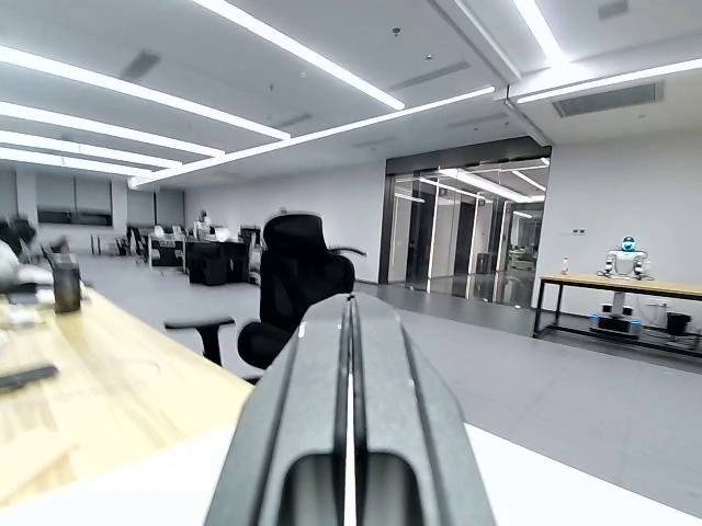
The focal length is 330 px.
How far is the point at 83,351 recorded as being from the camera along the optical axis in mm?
784

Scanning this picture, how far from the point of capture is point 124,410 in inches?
21.64

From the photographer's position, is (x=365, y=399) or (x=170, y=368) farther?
(x=170, y=368)

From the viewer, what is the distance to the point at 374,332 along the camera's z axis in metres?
0.07

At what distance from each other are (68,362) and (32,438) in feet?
1.10

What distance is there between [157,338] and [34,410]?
0.38 m

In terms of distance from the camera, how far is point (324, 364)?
67mm

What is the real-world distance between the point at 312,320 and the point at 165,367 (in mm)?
776

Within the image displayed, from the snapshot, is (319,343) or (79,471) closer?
(319,343)

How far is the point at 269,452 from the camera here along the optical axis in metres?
0.06

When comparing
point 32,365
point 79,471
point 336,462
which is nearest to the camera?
point 336,462

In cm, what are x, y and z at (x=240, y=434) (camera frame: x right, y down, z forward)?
(-2.0, 2.7, 5.9)

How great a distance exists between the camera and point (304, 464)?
2.16 inches

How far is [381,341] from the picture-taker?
0.233 feet

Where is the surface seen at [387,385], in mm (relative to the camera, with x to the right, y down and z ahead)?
(7, 19, 62)

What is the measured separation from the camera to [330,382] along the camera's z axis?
0.208ft

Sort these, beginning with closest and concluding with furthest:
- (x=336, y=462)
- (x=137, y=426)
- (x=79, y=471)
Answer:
(x=336, y=462) < (x=79, y=471) < (x=137, y=426)

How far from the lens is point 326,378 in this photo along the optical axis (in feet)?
0.21

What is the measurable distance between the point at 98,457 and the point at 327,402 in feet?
1.76

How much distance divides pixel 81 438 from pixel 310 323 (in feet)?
1.90

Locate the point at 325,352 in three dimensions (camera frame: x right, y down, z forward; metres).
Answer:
(-0.005, 0.015, 0.069)

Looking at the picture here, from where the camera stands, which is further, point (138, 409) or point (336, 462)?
point (138, 409)

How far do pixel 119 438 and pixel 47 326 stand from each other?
2.366 feet
